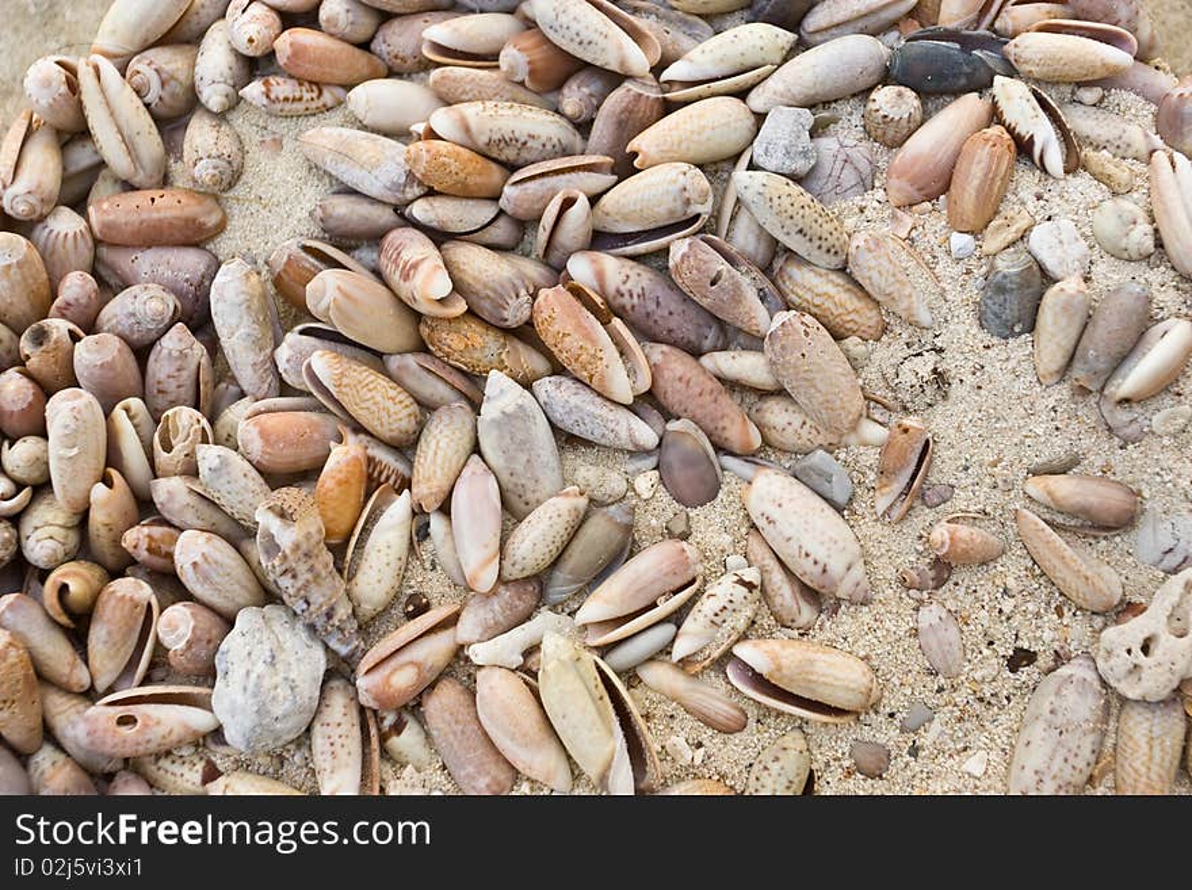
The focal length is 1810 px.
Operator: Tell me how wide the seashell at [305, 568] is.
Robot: about 0.010 m
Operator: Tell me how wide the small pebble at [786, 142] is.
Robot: about 0.010 m
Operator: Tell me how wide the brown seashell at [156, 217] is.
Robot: about 0.010 m
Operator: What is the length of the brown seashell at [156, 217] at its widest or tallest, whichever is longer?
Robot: about 0.024 m
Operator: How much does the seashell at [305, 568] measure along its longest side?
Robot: about 0.030 m
